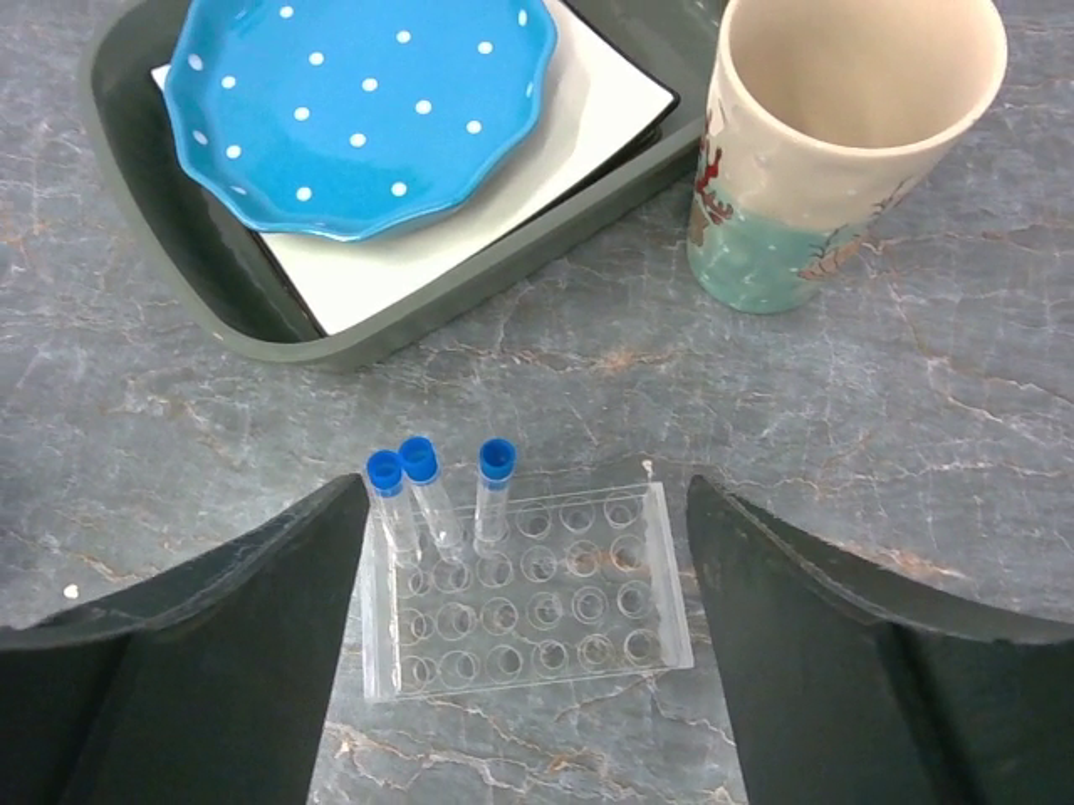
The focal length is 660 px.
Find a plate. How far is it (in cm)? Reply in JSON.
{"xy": [333, 118], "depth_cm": 33.3}
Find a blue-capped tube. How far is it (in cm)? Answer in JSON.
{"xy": [381, 468], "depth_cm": 24.0}
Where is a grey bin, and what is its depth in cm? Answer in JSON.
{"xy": [218, 267], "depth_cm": 34.7}
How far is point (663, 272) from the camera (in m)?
0.35
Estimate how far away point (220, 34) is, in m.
0.35
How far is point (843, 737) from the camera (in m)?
0.08
